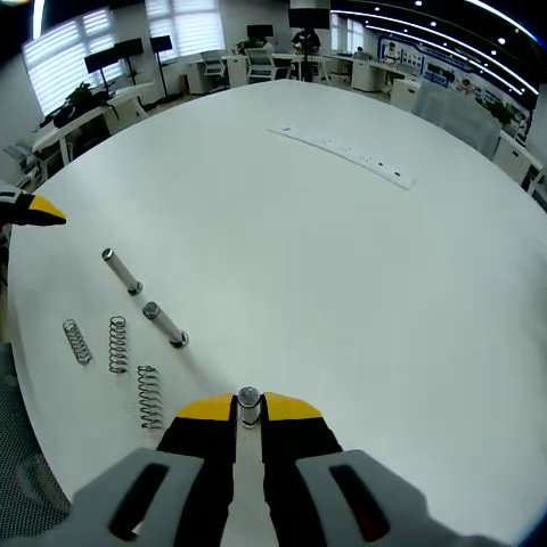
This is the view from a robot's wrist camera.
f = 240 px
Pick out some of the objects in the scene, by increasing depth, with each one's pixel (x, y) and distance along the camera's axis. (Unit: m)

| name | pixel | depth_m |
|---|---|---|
| metal coil spring | [150, 409] | 0.164 |
| metal coil spring | [78, 344] | 0.196 |
| metal coil spring | [117, 347] | 0.196 |
| white power strip | [328, 144] | 0.374 |

